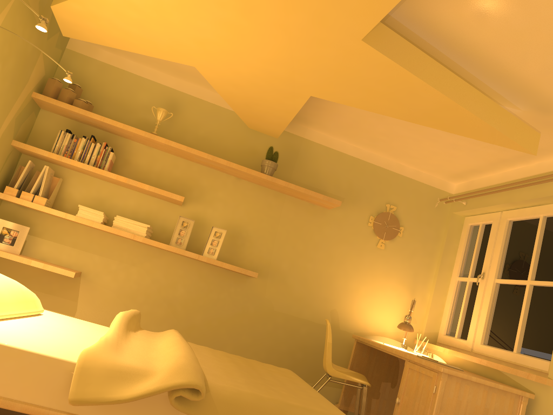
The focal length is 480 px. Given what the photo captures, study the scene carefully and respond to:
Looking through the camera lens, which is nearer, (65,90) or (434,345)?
(65,90)

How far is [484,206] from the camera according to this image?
4202 millimetres

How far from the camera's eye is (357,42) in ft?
7.92

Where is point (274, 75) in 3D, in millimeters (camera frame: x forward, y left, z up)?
(3044, 15, 839)

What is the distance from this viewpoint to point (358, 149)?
180 inches

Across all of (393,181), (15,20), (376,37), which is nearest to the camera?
(376,37)

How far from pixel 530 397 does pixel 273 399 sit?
195 cm

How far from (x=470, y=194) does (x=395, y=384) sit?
1.79 metres

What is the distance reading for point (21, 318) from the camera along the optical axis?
2.29 metres

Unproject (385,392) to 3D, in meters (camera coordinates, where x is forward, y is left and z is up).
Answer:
(4.18, -0.95, -1.61)

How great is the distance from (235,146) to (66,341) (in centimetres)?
254

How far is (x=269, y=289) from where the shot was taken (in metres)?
4.21

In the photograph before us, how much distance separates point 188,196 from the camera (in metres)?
4.13

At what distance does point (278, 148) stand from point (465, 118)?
1.88 metres

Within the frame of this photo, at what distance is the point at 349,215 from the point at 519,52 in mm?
2223

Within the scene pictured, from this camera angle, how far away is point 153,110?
414cm

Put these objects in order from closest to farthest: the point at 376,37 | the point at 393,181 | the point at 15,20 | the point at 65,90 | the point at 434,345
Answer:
the point at 376,37, the point at 15,20, the point at 65,90, the point at 434,345, the point at 393,181

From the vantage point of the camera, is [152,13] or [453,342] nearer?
[152,13]

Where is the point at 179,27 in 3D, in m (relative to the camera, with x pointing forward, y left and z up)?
(2.80, 0.57, 1.05)

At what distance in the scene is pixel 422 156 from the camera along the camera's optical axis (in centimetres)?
432

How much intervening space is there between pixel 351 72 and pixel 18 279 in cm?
296

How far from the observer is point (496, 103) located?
2873mm

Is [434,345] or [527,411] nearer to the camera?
[527,411]
